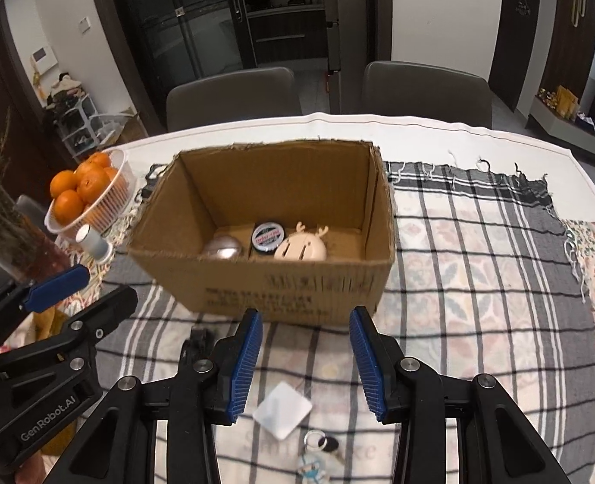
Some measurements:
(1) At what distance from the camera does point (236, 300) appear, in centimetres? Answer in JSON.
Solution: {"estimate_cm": 25.6}
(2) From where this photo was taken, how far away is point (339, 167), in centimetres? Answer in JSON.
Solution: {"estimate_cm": 28.3}
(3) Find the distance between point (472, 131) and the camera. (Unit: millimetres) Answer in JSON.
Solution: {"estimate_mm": 497}
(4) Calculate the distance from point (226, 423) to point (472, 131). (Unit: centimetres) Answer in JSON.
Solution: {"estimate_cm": 69.6}
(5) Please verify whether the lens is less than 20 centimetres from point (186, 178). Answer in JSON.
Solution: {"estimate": false}
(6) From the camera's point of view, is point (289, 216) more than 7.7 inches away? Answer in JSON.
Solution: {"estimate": true}
